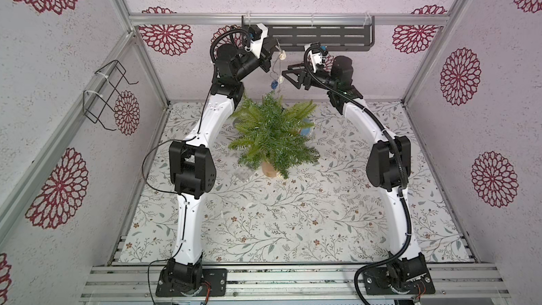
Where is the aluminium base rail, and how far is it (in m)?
(105, 281), 0.768 m
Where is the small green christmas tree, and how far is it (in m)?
(271, 137), 0.751 m
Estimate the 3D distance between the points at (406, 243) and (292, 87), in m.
0.802
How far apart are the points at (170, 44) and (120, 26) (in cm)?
17.9
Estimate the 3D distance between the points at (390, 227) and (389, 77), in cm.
75.2
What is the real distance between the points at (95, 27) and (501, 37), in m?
1.244
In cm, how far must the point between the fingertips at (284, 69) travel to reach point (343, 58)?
20.3
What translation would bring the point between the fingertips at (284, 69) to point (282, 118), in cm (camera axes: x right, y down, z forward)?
-1.1, 17.3, -12.5
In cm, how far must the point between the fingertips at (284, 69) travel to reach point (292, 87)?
36.1
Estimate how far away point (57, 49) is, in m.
0.653
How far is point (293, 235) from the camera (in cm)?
84.6
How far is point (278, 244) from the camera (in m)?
0.830
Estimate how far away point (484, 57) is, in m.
0.830
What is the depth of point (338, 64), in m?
0.759
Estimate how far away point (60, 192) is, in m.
0.671
